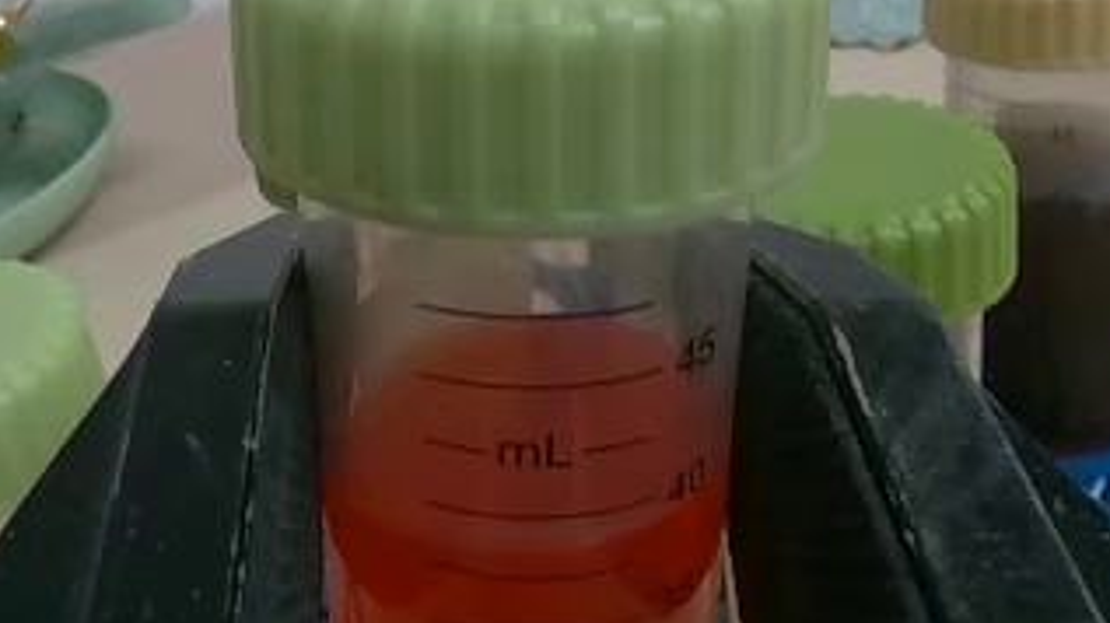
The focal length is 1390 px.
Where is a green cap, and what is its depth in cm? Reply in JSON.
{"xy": [488, 47], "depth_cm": 6.5}
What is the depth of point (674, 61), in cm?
6.5
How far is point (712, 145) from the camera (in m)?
0.07
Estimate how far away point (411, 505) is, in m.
0.08
